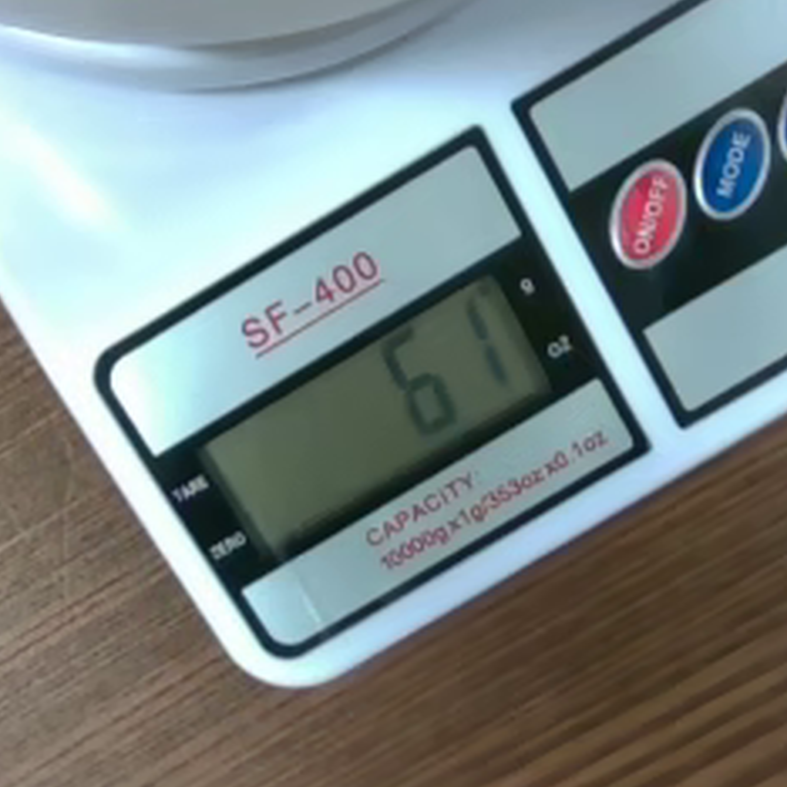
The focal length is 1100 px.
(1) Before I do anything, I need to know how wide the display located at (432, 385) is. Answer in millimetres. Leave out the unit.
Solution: 21
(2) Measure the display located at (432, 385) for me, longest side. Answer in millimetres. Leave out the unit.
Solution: 50
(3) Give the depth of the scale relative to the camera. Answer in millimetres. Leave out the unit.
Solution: 162
